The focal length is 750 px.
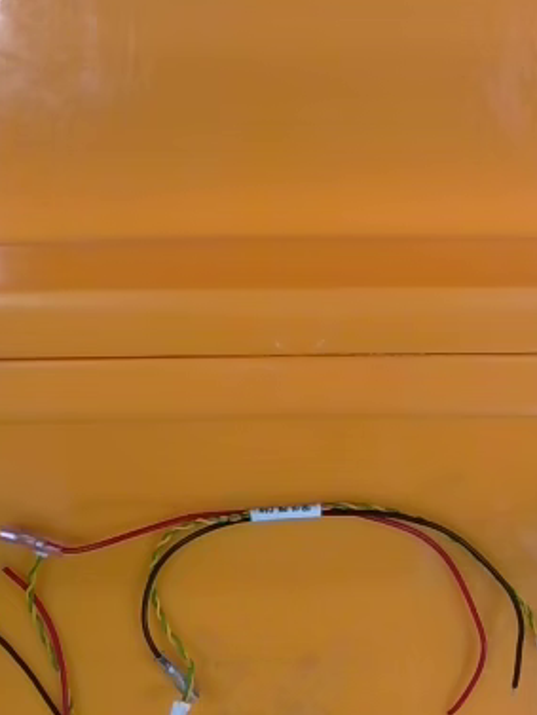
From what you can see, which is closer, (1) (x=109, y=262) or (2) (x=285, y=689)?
(1) (x=109, y=262)

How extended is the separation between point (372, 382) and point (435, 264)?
0.146 feet

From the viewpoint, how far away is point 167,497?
0.814ft

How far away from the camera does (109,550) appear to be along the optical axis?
25.4 cm

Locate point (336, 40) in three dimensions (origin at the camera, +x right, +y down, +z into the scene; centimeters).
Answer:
(1.9, -8.7, 21.4)

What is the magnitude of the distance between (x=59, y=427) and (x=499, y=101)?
0.17 meters

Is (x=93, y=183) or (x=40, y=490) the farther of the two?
(x=40, y=490)

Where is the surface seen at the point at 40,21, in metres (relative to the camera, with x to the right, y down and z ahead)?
(-0.062, -0.091, 0.215)

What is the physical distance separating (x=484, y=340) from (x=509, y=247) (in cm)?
6.2

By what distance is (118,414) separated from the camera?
0.572ft

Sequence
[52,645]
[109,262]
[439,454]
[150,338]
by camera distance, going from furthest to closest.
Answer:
[52,645] > [439,454] > [109,262] > [150,338]

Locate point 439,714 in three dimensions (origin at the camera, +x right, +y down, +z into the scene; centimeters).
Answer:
(6.4, 13.4, 26.8)

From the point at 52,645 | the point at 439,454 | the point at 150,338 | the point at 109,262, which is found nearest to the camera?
the point at 150,338

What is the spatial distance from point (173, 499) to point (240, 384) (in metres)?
0.09

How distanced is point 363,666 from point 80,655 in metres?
0.10

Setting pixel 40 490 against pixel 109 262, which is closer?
pixel 109 262

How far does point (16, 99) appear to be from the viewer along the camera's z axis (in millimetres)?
220

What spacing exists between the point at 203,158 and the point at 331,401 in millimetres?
90

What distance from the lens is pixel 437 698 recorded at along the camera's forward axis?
0.27 metres

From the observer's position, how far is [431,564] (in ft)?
0.83

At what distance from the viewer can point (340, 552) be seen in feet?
0.83

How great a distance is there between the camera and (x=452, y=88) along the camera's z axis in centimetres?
21.6

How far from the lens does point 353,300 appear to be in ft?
0.55
